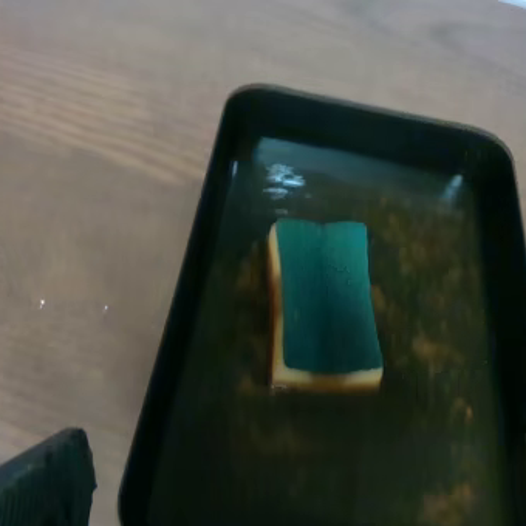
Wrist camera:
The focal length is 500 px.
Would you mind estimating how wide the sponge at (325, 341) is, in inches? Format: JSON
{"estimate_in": 2.0}

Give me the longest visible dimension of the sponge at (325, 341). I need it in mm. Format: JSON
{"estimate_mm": 91}

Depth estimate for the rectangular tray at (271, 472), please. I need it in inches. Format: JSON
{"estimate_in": 9.5}

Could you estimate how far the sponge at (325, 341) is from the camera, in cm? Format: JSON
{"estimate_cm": 25.2}

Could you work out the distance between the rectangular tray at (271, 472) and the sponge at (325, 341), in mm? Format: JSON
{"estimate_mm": 68}

